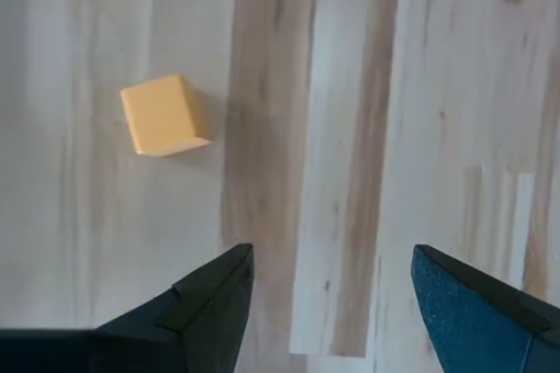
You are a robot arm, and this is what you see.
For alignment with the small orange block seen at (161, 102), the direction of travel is left.
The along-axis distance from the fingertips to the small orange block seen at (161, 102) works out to 3 inches.
